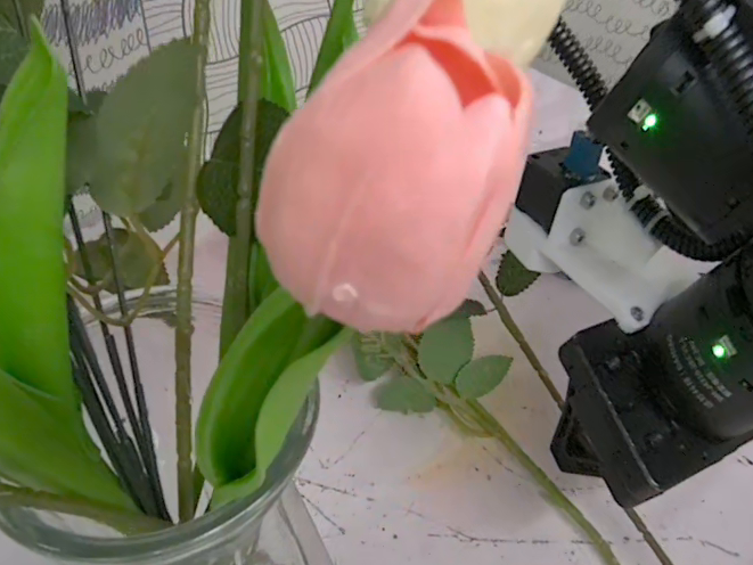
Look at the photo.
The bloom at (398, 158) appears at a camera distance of 9 centimetres.
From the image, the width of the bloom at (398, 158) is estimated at 4 centimetres.
